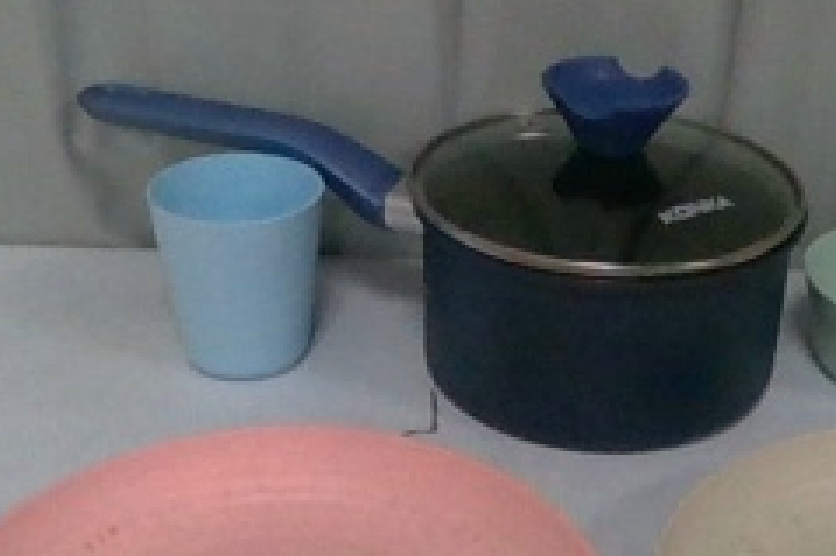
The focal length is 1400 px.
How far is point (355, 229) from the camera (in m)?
0.71
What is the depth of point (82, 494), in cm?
50.8
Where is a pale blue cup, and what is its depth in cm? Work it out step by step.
Location: (232, 215)
Edge pixels: (236, 155), (236, 375)
Span in the image = 375 - 155 = 220 px
True span ≈ 10.0 cm
Distance = focal length · true span / span in the image = 1400 · 10.0 / 220 = 63.6 cm
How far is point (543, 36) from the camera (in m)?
0.65
